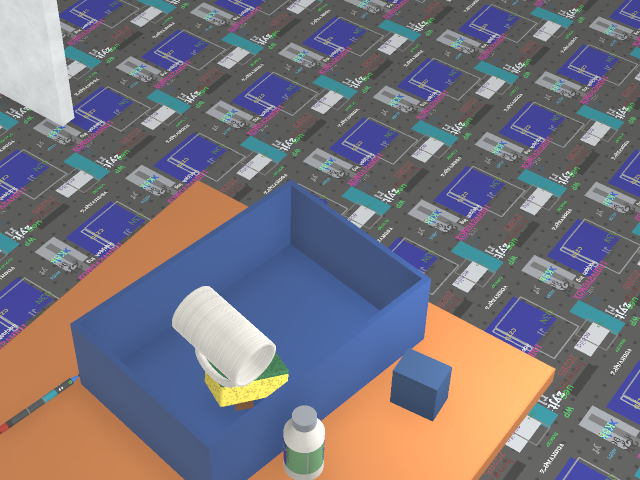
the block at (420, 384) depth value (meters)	1.63
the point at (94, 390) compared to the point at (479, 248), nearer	point at (94, 390)
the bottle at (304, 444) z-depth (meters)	1.55
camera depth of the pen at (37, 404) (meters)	1.66
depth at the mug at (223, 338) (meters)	1.53
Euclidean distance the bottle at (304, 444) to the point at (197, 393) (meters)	0.20
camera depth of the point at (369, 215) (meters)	2.90
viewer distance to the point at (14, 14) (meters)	2.92
